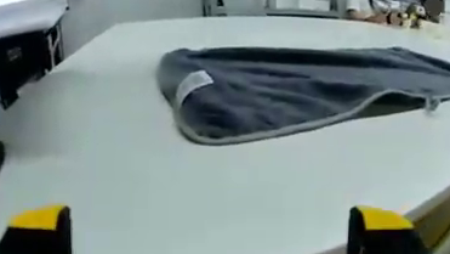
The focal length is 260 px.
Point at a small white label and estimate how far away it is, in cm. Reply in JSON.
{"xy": [195, 80], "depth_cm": 28.2}
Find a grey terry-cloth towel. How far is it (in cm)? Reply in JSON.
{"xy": [241, 94], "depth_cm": 30.1}
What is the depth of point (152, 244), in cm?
13.1
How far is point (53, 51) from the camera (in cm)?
222.5
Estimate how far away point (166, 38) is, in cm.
72.8
